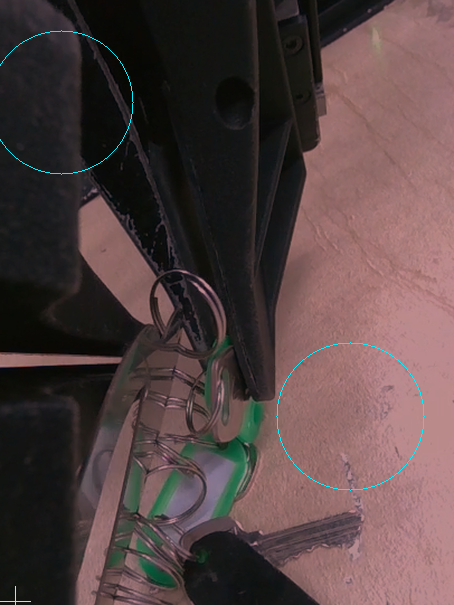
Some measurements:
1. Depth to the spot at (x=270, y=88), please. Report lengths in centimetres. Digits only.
13.2
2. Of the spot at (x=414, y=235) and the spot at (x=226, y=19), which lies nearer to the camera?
spot at (x=226, y=19)
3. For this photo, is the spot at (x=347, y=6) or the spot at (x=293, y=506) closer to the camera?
spot at (x=293, y=506)
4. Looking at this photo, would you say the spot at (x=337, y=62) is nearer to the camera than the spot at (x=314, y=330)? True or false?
false
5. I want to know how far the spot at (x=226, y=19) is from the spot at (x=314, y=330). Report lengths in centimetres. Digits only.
10.7
